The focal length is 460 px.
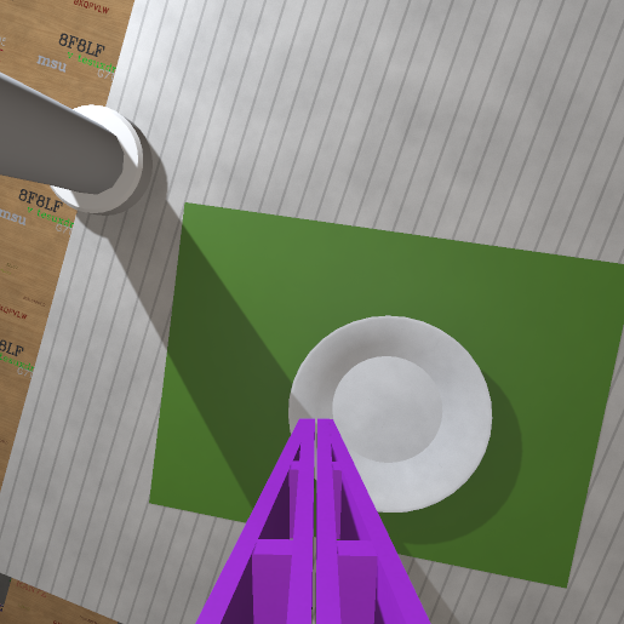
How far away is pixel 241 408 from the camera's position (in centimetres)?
41.0

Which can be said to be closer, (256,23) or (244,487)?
(256,23)

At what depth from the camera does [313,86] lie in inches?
14.84

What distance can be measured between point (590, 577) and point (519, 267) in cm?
27.3

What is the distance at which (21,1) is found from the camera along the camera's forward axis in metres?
1.048

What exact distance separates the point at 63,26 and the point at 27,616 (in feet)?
4.829

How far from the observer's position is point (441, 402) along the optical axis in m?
0.386

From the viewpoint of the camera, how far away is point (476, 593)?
40.3 cm

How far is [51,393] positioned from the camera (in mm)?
429

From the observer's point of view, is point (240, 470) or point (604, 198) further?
point (240, 470)

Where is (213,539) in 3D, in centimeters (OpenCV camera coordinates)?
(-9.1, 21.1, 42.5)

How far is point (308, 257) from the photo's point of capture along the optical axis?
0.391 meters

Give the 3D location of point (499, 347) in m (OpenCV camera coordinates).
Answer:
(0.157, 0.029, 0.381)

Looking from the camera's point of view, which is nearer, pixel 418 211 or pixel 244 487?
pixel 418 211

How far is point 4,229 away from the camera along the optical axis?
43.56 inches

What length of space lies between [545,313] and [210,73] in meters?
0.346

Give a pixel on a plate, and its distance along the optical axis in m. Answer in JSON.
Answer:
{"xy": [398, 407], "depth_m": 0.391}

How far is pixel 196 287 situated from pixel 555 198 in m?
0.309
